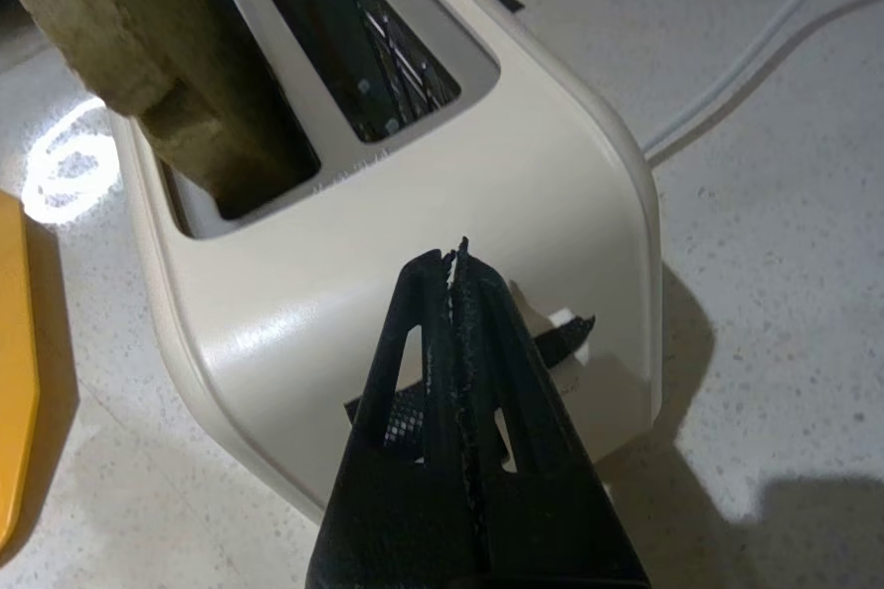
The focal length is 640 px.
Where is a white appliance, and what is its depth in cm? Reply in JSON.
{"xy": [499, 161], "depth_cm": 14.8}
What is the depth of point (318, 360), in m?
0.148
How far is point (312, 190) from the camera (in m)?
0.166
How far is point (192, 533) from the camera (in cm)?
30.4
